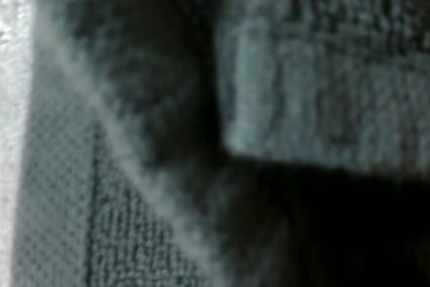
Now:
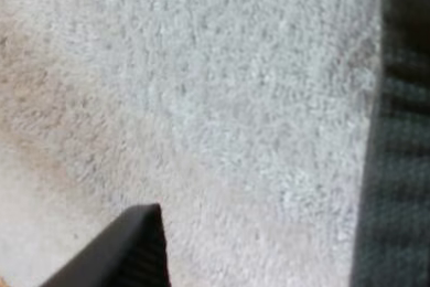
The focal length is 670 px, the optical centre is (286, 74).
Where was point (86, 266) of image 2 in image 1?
on the gripper
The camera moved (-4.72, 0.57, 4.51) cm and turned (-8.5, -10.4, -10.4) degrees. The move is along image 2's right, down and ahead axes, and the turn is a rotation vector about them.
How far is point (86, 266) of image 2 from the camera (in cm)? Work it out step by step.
Match in image 1: it moves with the camera, so can't triangulate
Depth by eye ≈ 9.1 cm
